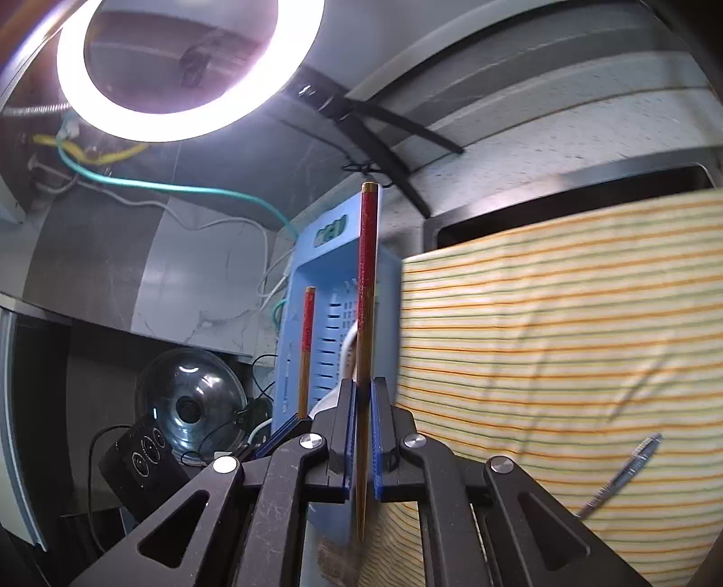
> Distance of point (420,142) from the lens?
0.310 m
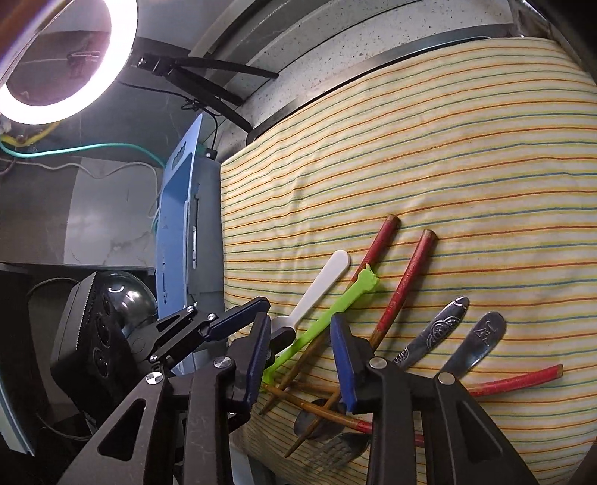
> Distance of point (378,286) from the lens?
0.132 m
